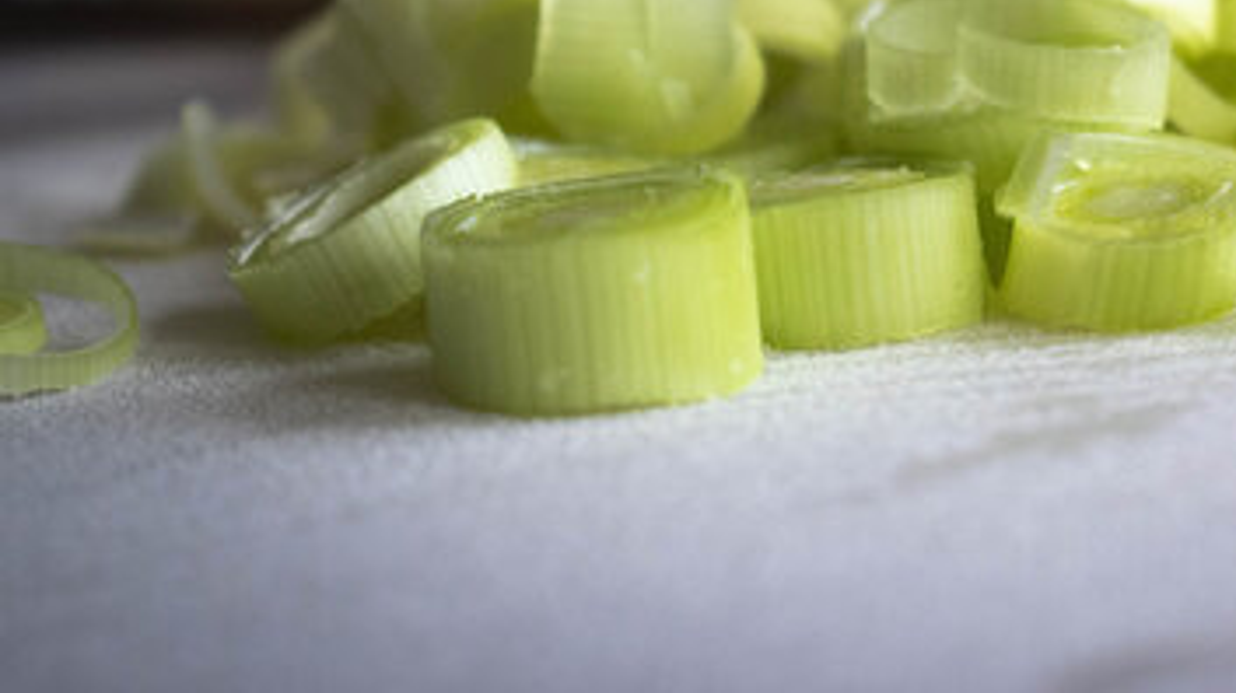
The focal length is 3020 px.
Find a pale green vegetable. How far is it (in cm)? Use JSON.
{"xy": [596, 295], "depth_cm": 24.0}
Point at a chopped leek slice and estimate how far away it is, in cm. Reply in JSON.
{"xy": [1171, 232], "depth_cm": 26.0}
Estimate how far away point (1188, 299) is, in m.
0.26
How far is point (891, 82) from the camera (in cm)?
27.8
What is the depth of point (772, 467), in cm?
22.9
